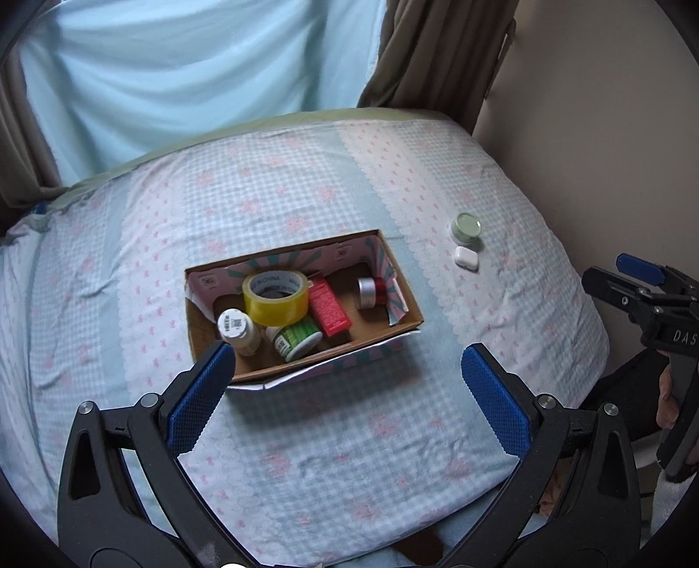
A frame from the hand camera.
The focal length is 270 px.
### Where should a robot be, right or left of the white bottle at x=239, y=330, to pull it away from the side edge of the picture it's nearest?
right

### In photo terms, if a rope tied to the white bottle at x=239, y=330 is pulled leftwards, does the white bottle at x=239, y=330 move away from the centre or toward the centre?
away from the centre

